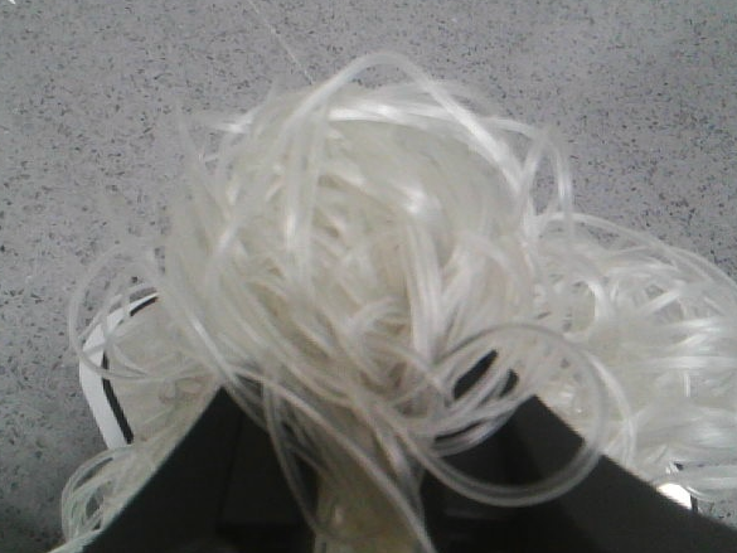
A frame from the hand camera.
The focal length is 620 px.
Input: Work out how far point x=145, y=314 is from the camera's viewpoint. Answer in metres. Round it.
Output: 0.19 m
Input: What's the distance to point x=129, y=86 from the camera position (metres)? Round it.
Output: 0.26 m
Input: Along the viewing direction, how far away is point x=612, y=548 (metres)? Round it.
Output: 0.06 m
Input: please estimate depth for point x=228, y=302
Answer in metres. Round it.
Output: 0.10 m
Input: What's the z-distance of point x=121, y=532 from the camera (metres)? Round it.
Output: 0.07 m
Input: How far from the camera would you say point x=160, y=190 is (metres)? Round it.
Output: 0.24 m
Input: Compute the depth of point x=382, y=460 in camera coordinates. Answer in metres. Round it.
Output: 0.09 m
